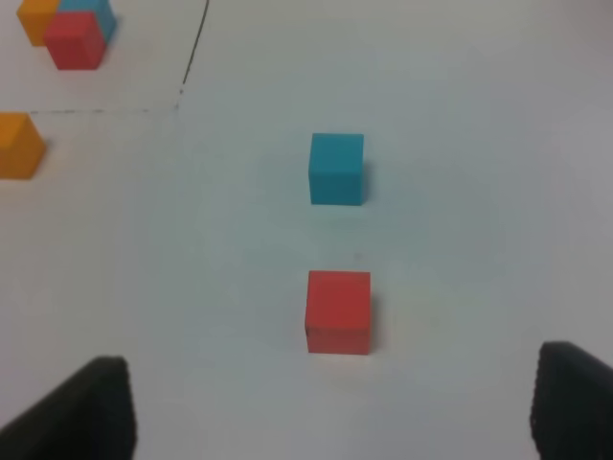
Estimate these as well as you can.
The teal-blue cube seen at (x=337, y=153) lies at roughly 43.8 centimeters from the camera.
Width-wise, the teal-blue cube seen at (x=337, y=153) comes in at 3.9 centimeters.
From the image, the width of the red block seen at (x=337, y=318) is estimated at 4.0 centimeters.
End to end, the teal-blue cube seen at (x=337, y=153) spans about 5.5 centimeters.
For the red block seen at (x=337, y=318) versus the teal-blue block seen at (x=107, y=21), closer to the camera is the red block.
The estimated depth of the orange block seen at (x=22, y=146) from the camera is 48.0 centimeters.
